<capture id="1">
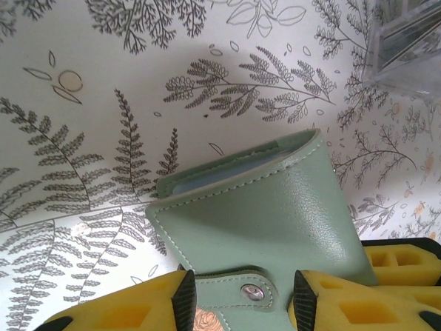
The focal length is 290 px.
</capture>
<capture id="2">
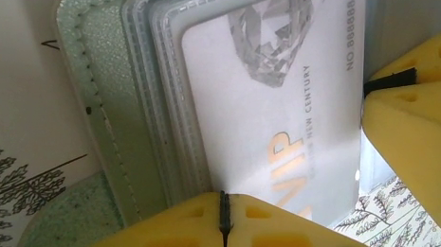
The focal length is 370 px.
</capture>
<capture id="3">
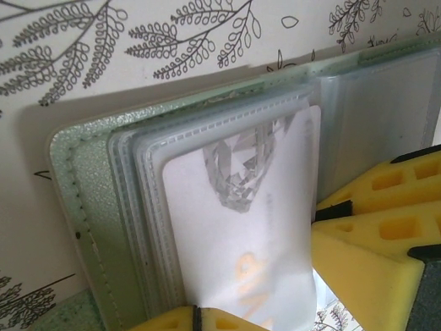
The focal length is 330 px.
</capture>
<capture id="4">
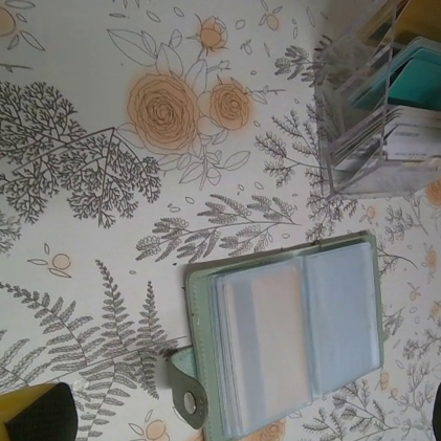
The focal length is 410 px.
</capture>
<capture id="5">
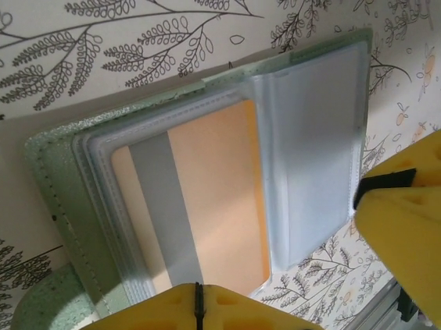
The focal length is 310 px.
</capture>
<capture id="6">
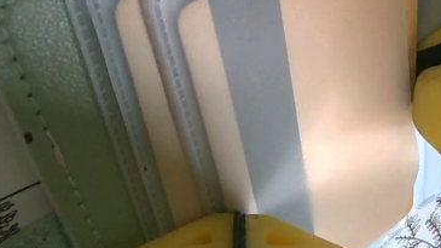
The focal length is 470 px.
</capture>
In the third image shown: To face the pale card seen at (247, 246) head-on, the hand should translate one centimetre right and two centimetres up.
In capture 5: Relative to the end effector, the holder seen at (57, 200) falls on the left.
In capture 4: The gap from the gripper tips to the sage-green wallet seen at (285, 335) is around sixteen centimetres.
